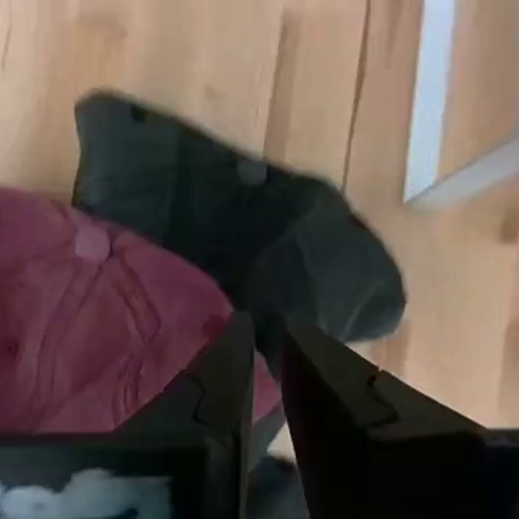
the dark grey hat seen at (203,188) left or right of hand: Left.
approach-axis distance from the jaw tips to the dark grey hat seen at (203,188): 12.2 centimeters.
